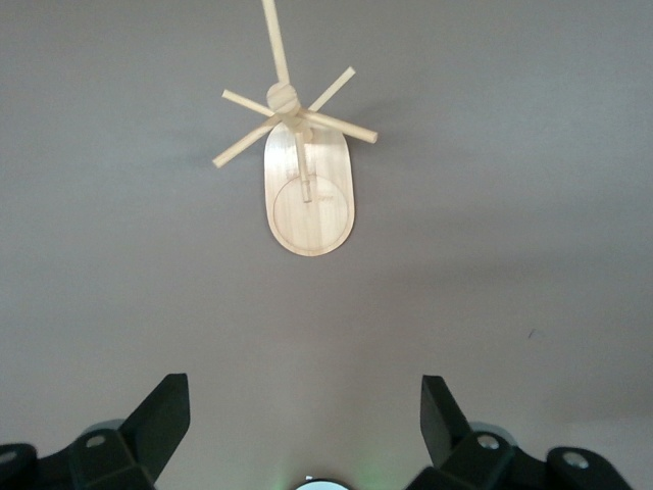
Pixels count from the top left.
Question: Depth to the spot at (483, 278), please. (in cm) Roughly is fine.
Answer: The camera is 65 cm from the spot at (483, 278).

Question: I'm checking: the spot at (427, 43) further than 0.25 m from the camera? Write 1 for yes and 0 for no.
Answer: 1

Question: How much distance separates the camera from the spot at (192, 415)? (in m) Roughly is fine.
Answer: The spot at (192, 415) sits about 0.69 m away.

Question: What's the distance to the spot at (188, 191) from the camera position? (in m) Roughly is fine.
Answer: Depth: 0.63 m.

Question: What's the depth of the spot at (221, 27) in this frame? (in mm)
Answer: Looks like 587 mm.

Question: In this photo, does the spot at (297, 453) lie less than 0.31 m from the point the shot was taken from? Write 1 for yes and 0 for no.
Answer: 0

